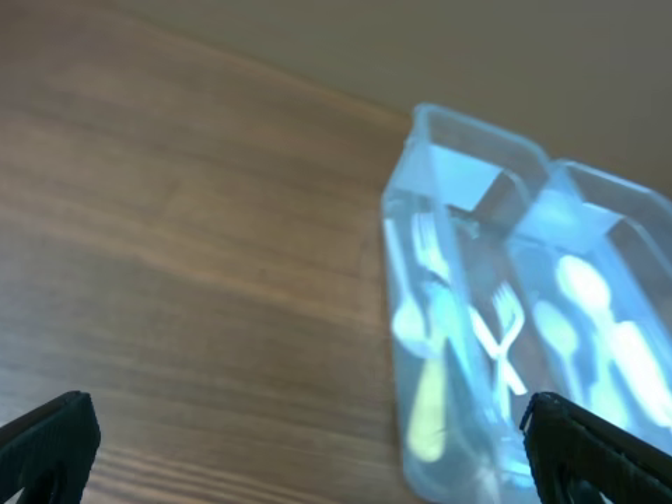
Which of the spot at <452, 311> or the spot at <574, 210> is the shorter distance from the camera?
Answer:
spot at <452, 311>
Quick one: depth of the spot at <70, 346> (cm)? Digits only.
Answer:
24.9
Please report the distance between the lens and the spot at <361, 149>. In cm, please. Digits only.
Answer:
52.6
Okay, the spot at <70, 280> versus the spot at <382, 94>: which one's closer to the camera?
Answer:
spot at <70, 280>
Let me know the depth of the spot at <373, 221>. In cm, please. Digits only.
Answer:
43.4
